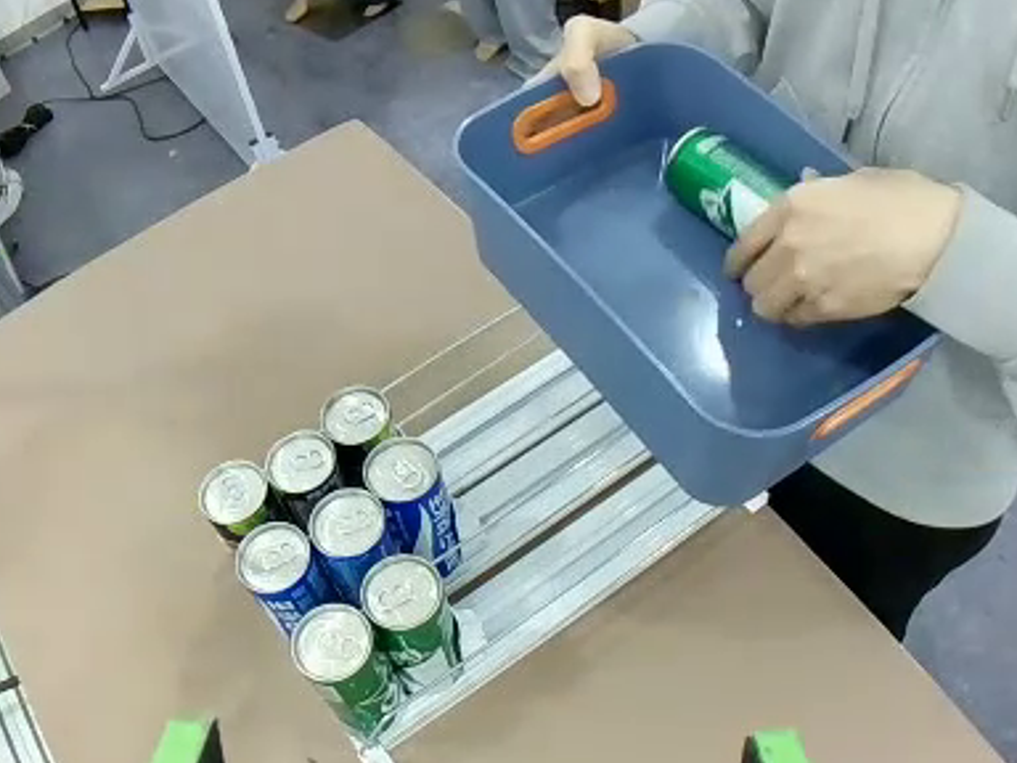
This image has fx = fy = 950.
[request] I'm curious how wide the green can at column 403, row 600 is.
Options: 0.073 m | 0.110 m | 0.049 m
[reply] 0.049 m
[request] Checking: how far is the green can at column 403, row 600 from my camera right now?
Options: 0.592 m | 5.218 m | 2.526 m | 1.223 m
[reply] 0.592 m
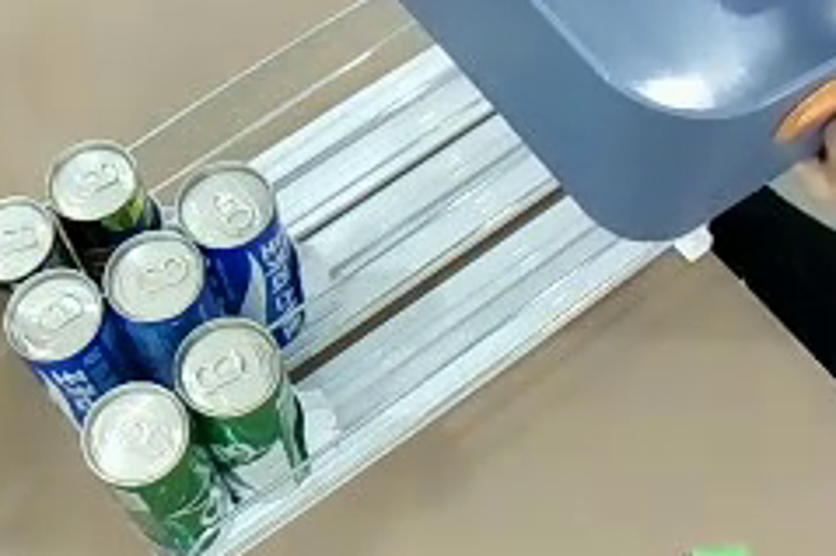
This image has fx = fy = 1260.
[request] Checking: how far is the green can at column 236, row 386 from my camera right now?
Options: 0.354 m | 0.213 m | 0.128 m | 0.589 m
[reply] 0.589 m
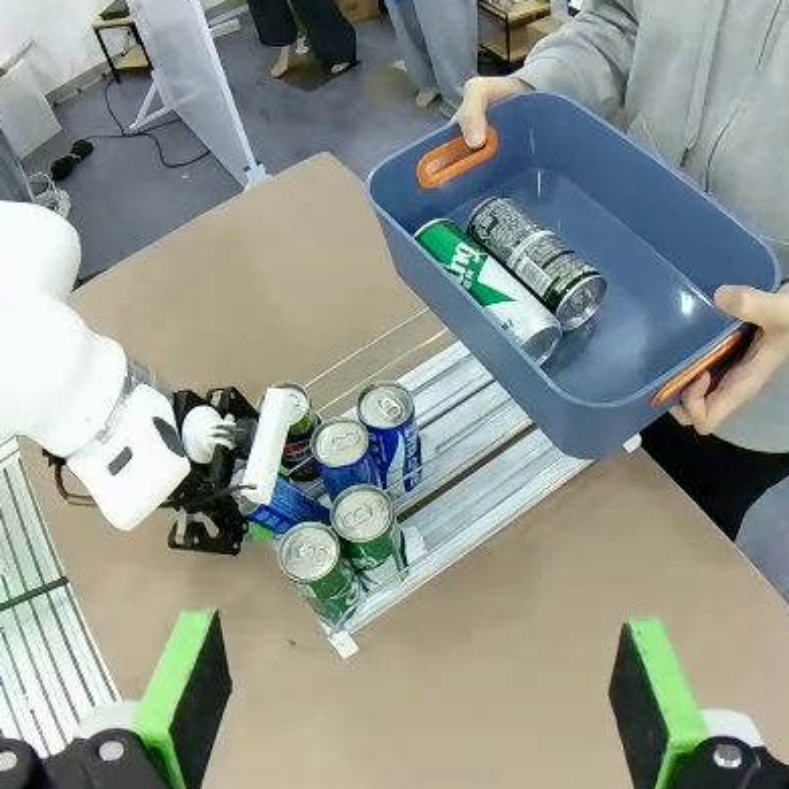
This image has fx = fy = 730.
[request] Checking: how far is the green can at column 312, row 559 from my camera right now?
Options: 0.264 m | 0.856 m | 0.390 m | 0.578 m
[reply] 0.578 m
